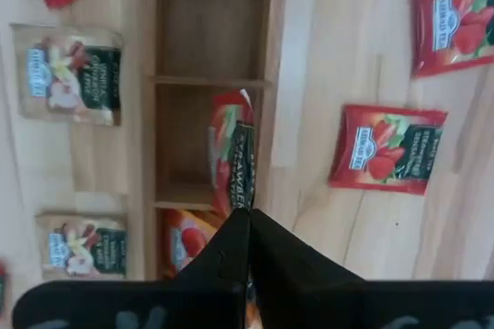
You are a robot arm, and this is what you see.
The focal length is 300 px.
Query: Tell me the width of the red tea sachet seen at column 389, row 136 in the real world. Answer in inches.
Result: 3 inches
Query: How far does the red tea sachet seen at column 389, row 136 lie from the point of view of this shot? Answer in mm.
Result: 221 millimetres
